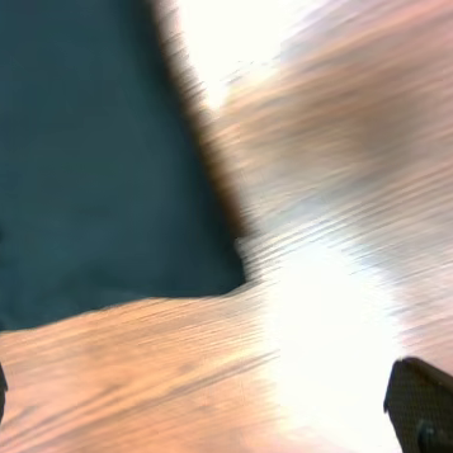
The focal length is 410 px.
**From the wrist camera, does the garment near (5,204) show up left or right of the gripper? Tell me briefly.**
Pretty sure it's left.

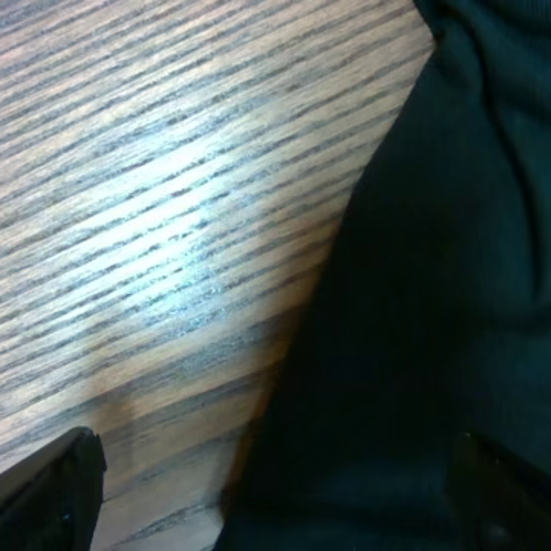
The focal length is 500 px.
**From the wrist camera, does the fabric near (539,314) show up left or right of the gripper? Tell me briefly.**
Pretty sure it's right.

